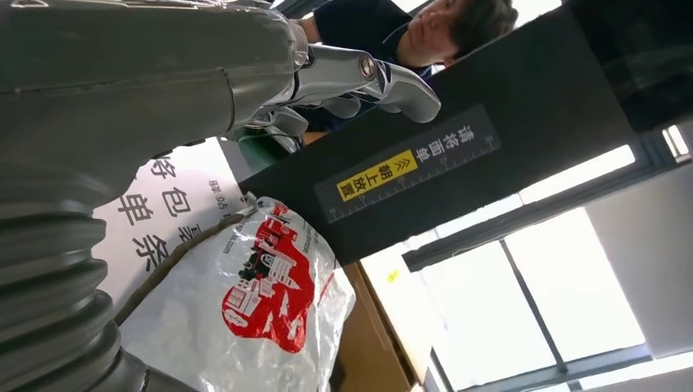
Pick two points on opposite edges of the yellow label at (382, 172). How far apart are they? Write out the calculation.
True size ≈ 9.0 cm
Endpoints: (339, 193), (414, 158)
Size in the image = sqrt((414 - 339)^2 + (193 - 158)^2) = 83 px
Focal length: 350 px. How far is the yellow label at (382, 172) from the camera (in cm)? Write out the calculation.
Distance from the camera = focal length * true size / size in the image = 350 * 9.0 / 83 = 38.0 cm
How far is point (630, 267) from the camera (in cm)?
279.0
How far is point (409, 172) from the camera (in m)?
0.371
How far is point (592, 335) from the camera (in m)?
2.964
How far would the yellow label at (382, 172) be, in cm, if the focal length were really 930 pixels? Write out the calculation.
Distance from the camera = focal length * true size / size in the image = 930 * 9.0 / 83 = 100.8 cm
